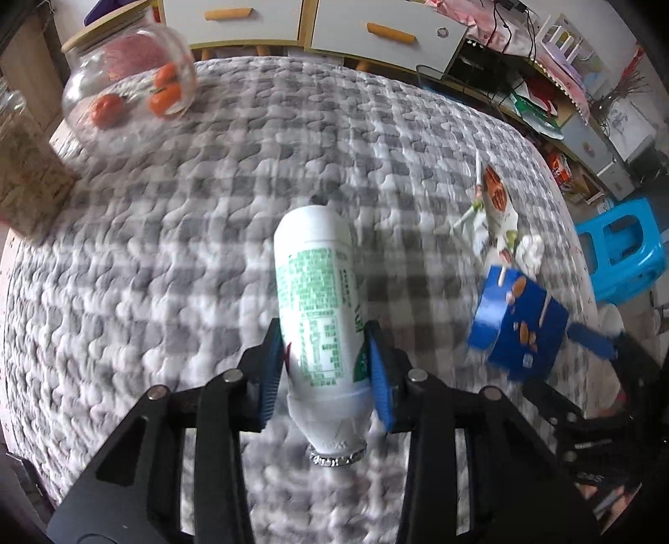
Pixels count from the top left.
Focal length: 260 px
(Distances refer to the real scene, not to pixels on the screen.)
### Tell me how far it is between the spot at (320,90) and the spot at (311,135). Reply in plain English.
As the crow flies, the spot at (320,90) to the spot at (311,135) is 2.9 in.

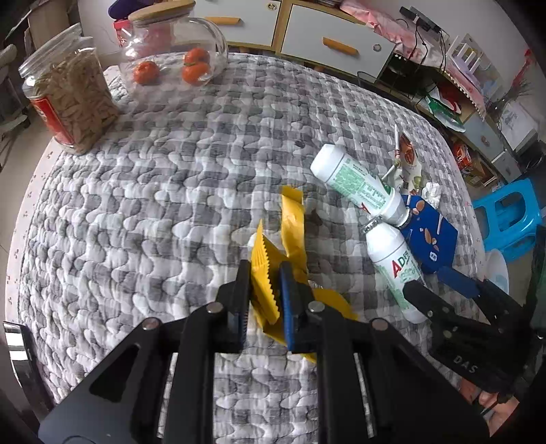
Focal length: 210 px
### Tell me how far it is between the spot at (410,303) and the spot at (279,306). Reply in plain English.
As the crow flies, the spot at (410,303) to the spot at (279,306) is 5.5 in.

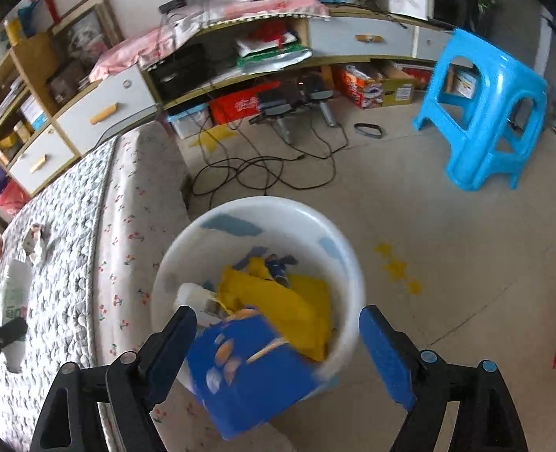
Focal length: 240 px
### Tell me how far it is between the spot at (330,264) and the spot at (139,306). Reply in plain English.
As the crow flies, the spot at (330,264) to the spot at (139,306) is 7.3 in.

